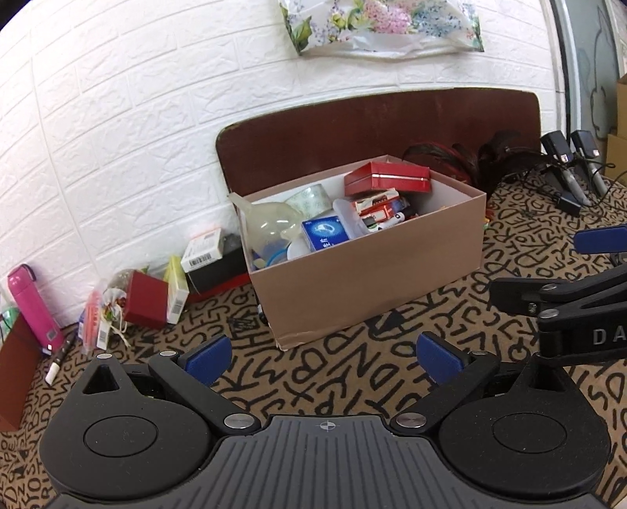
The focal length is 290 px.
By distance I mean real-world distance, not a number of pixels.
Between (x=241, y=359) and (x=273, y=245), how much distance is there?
0.156 meters

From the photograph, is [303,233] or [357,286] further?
[303,233]

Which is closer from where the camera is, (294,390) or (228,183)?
(294,390)

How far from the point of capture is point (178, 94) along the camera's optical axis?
387 mm

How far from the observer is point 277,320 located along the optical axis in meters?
0.314

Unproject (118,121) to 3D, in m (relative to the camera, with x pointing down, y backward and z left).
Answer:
(-0.251, -0.366, 0.360)

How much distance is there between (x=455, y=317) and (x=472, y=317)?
0.022m

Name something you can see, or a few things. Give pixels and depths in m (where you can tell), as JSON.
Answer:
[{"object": "pink flask", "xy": [33, 307]}, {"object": "lettered cloth", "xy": [353, 376], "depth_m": 0.294}, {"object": "white carton", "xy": [201, 251], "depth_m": 0.435}]

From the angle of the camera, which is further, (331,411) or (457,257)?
(457,257)

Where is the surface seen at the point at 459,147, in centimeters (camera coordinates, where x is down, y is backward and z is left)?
(-23.0, -48.9, -25.5)

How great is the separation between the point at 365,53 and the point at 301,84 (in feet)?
0.458

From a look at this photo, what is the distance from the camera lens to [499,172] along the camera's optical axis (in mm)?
388

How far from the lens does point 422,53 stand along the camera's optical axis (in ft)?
1.518

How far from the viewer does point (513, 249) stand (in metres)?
0.406

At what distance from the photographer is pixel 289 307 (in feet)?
1.015

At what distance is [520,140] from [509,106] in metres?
0.107

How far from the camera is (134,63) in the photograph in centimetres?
32.6

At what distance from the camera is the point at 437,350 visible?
4.58 inches
